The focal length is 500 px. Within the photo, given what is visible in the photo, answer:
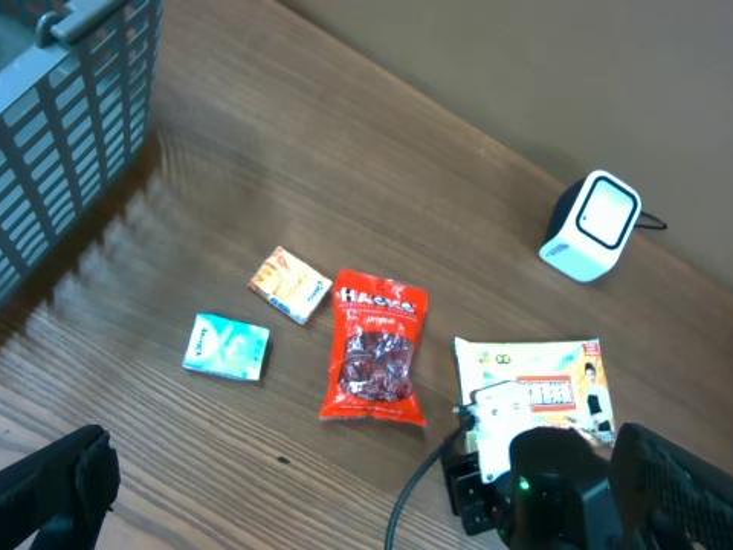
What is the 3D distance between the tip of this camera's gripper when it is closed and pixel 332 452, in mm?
439

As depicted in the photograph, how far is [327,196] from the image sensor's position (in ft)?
1.979

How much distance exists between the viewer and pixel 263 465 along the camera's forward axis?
482 millimetres

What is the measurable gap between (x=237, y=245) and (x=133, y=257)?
106mm

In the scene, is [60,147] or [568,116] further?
[568,116]

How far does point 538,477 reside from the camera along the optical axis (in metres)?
0.326

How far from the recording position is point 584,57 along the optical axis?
584 mm

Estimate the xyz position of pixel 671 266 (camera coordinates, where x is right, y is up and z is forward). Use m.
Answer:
(0.465, 0.013, 0.753)

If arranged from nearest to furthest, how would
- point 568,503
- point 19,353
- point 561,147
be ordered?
point 568,503, point 19,353, point 561,147

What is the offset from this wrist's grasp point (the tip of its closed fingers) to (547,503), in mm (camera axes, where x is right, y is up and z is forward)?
(122, -118, 233)

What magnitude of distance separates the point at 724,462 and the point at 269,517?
2.005 feet

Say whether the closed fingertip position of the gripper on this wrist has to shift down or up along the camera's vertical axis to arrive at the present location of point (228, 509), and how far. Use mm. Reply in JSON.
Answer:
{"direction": "down", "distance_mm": 186}

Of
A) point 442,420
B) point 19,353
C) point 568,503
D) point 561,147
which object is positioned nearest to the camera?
point 568,503

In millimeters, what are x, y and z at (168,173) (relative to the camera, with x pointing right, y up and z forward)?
(-220, 113, 549)

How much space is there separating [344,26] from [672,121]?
1.447 ft

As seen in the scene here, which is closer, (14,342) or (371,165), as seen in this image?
(14,342)

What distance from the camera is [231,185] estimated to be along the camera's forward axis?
56.8 centimetres

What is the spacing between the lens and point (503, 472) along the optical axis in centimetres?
42.3

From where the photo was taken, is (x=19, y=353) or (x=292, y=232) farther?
(x=292, y=232)

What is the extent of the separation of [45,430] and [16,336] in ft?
0.296

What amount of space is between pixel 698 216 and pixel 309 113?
1.846ft

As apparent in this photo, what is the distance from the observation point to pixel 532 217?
696 millimetres

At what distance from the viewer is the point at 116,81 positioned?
36.5 cm

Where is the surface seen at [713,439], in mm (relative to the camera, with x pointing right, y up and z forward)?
(476, -225, 673)

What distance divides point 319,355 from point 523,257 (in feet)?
1.025

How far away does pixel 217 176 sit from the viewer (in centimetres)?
56.6

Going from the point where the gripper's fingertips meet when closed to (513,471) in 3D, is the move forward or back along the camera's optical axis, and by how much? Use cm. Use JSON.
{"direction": "forward", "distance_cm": 24.6}
